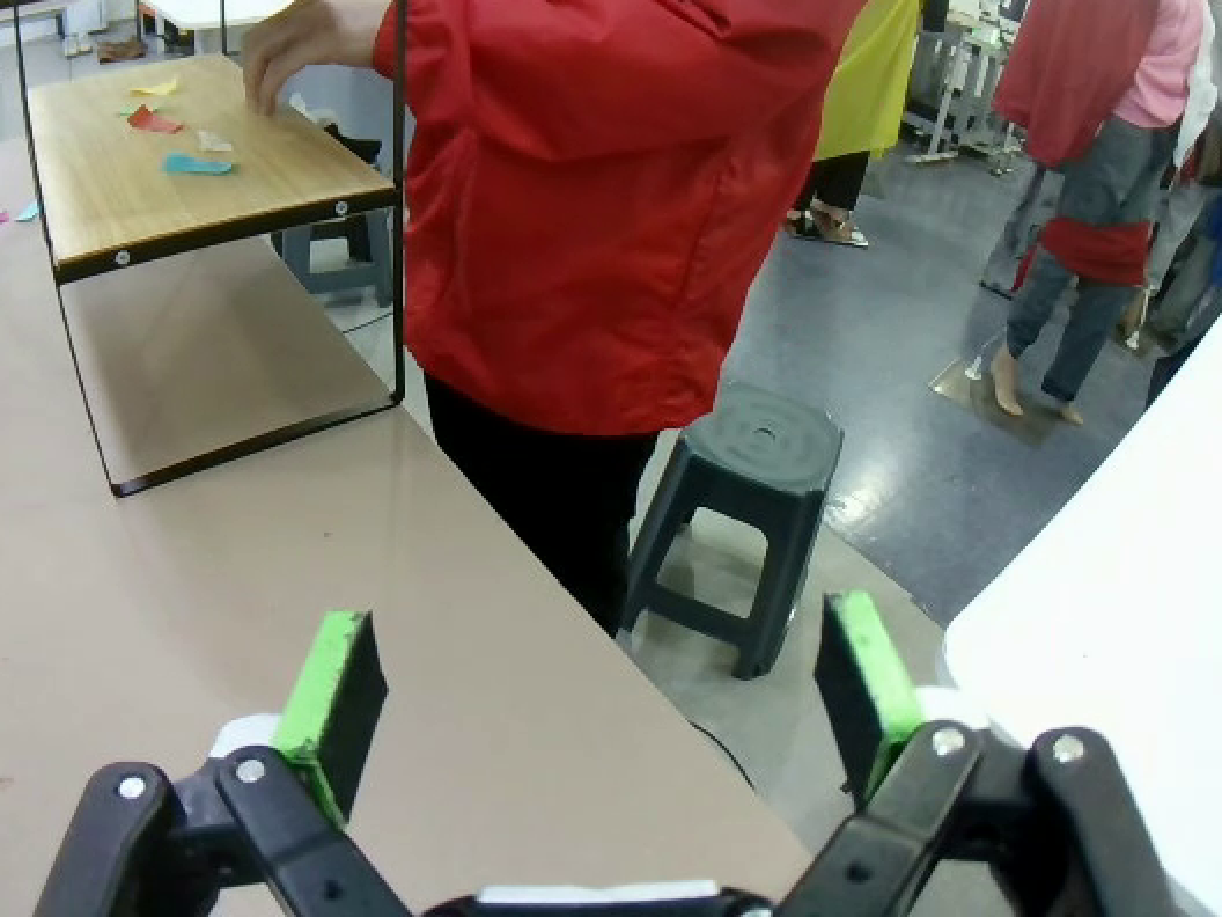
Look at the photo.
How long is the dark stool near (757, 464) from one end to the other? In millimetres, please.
The longest visible dimension of the dark stool near (757, 464) is 420 mm.

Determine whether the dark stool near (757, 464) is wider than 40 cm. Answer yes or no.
No.

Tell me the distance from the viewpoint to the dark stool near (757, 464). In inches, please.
The depth of the dark stool near (757, 464) is 49.9 in.

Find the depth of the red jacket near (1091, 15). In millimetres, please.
The red jacket near (1091, 15) is at a depth of 1652 mm.

